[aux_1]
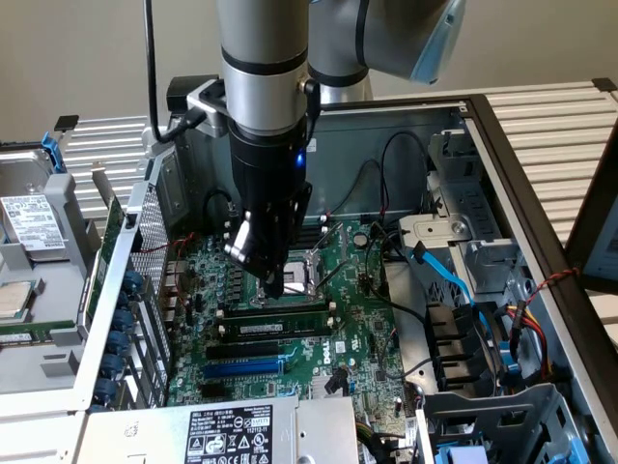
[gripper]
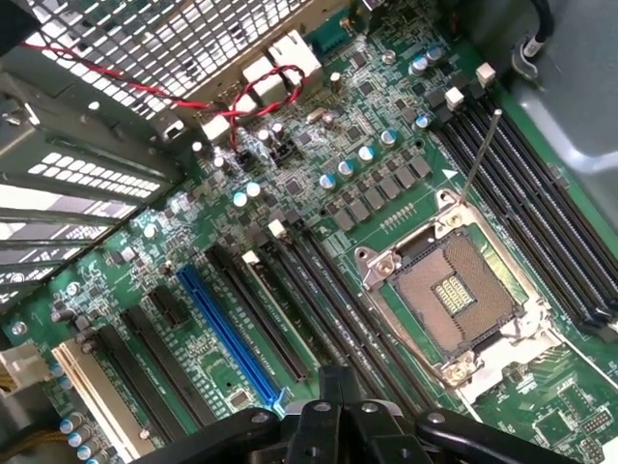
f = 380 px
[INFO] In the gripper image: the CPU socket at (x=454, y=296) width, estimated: 3.1 inches.
